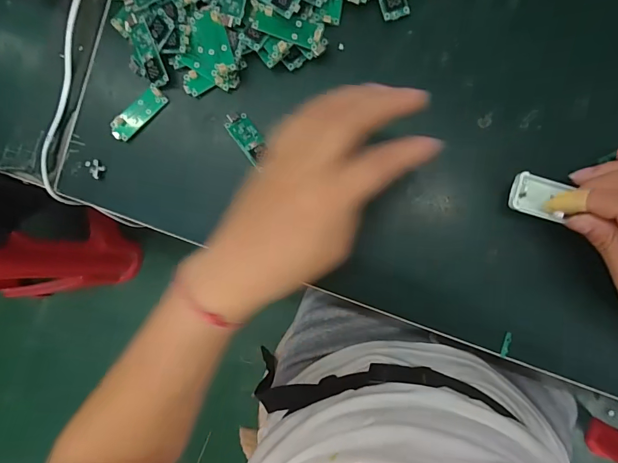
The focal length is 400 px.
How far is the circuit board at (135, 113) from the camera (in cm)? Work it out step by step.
Edge pixels: (113, 137), (161, 91)
Physical size: about 5.2 cm
Size in pixels = sqrt((161 - 113)^2 + (137 - 91)^2) = 66 px
Depth = focal length * physical size / size in pixels = 400 * 5.2 / 66 = 31.5 cm
